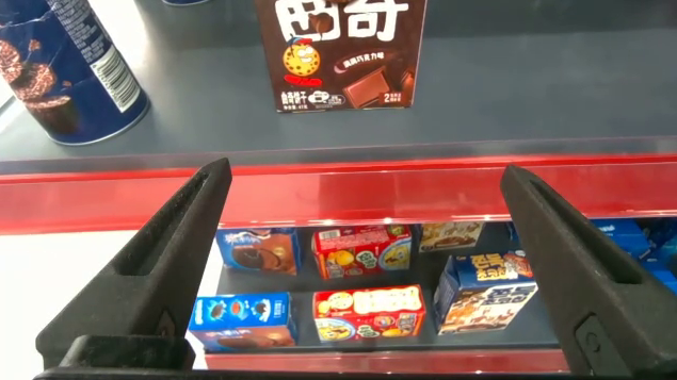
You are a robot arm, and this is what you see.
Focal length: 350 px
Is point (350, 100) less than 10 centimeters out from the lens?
no
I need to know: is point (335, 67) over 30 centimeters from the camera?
no
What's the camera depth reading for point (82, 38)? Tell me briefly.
The z-distance from the camera to point (82, 38) is 19.3 centimeters.
